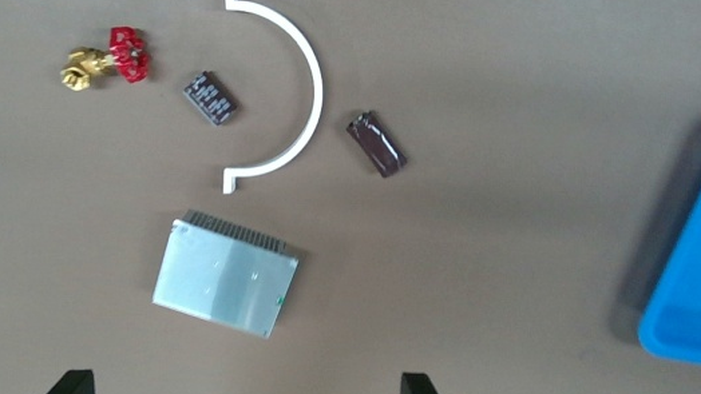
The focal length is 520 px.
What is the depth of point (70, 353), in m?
0.619
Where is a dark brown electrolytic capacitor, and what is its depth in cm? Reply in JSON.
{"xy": [365, 128], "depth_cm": 49.6}
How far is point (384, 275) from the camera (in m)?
0.561
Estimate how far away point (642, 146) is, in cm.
49.9
